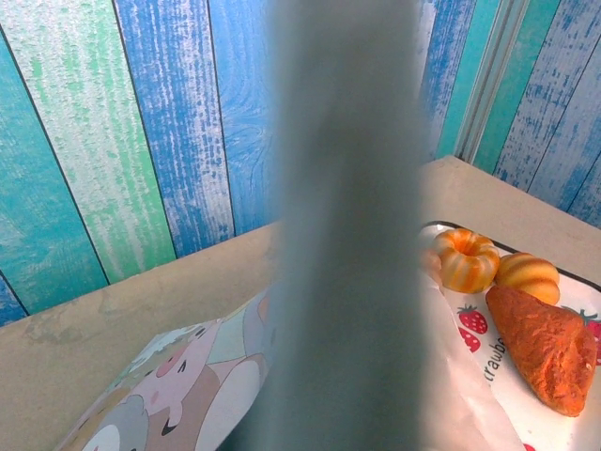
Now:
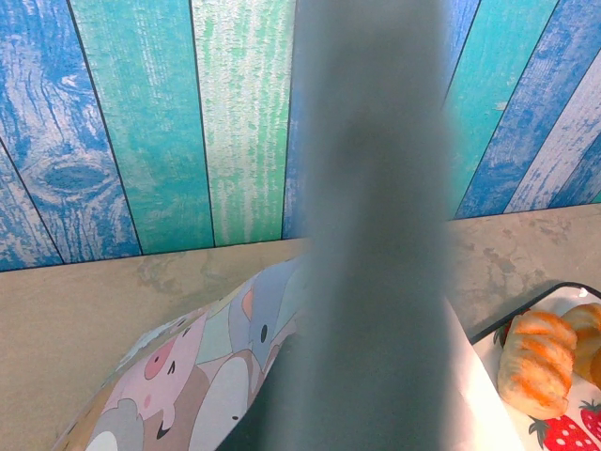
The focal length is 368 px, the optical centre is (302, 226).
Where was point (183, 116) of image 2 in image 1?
[34, 158]
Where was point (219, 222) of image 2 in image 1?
[107, 258]
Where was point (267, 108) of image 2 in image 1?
[122, 135]
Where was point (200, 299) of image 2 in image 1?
[104, 336]
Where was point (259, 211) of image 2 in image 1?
[146, 237]
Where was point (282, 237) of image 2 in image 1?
[177, 256]
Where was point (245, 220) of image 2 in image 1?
[134, 249]
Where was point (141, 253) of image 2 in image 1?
[26, 314]
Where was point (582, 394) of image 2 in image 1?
[457, 301]
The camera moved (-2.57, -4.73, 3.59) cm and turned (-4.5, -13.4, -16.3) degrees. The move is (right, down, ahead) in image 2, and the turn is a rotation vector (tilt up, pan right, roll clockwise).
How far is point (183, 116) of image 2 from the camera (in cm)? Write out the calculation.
In image 1: (34, 158)
Lens distortion: small
With the camera's turn undone = (34, 158) rotated by (4.5, 13.4, 16.3) degrees = (172, 83)
Shift in y = 83 − 116 = -33 px
Pixels from centre = 83 − 226 = -143 px
Depth = (focal length × move down − pixels from centre × move ahead) ÷ shift = (368 × (-4.73) − (-143) × 3.59) ÷ (-33) = (-1740.64 − (-513.37)) ÷ (-33) = -1227.27 ÷ (-33) = 37.2 cm
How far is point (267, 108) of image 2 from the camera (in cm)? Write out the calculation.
In image 1: (122, 135)
Lens distortion: small
With the camera's turn undone = (122, 135) rotated by (4.5, 13.4, 16.3) degrees = (249, 78)
Shift in y = 78 − 108 = -30 px
Pixels from centre = 78 − 226 = -148 px
Depth = (focal length × move down − pixels from centre × move ahead) ÷ shift = (368 × (-4.73) − (-148) × 3.59) ÷ (-30) = (-1740.64 − (-531.32)) ÷ (-30) = -1209.32 ÷ (-30) = 40.3 cm
